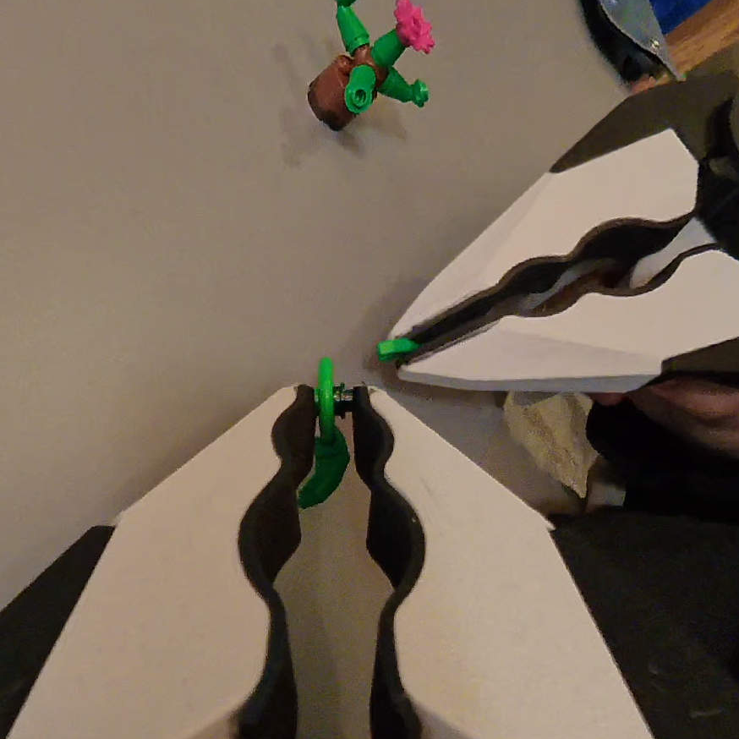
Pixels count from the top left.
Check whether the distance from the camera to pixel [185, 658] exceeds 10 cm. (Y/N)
N
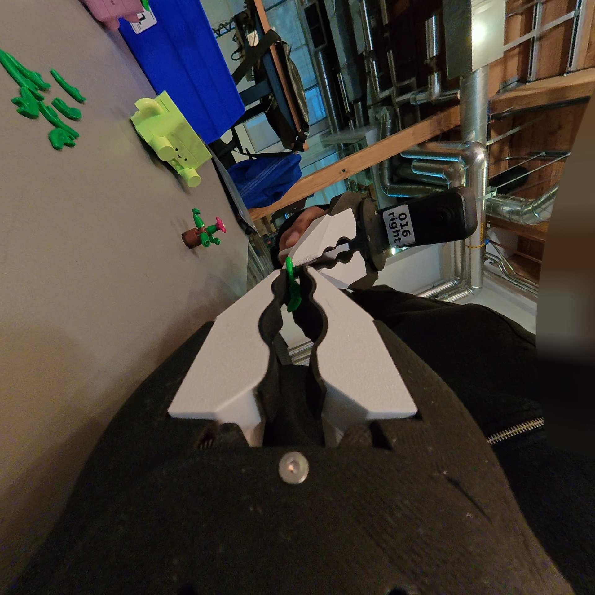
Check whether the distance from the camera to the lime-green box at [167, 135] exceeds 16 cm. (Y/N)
Y
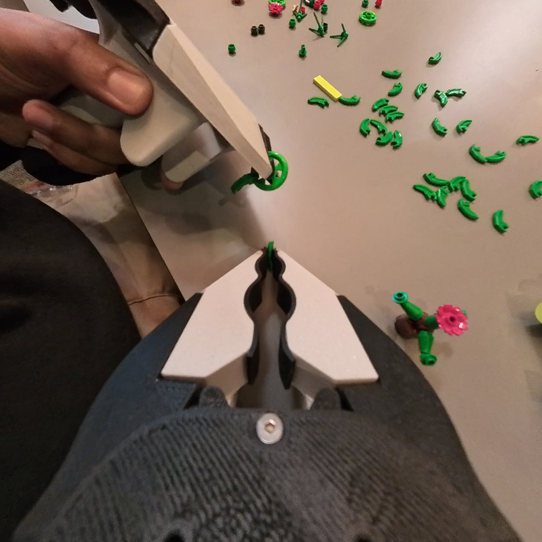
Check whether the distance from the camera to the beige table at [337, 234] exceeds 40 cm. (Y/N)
N
